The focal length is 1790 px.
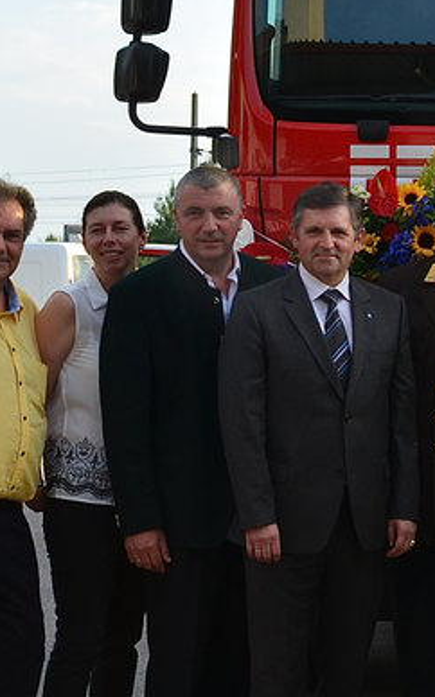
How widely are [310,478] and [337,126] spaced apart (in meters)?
2.53

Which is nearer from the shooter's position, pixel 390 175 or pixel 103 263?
pixel 103 263

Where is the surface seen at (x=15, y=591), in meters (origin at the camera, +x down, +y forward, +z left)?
(0.69, 5.06, 0.57)

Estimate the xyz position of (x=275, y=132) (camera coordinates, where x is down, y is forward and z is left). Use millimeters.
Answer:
(-876, 7224, -236)

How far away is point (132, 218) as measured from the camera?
5381mm

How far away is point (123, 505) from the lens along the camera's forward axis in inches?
197

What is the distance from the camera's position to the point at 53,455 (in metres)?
5.22

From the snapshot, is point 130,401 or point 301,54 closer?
point 130,401

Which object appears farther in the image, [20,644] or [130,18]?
[130,18]

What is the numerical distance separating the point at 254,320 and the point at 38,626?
3.56 feet

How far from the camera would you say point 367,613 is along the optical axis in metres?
5.06

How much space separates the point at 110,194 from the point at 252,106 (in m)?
2.03

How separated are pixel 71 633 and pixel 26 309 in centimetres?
96

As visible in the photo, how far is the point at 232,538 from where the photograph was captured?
5047mm

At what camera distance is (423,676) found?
5.30 meters

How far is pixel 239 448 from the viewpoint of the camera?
192 inches

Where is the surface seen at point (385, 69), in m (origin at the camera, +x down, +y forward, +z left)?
(-1.12, 7.17, -0.67)

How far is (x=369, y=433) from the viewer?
497 cm

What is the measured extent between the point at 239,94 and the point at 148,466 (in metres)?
2.85

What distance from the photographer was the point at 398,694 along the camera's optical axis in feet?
22.7

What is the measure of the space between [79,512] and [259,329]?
29.8 inches
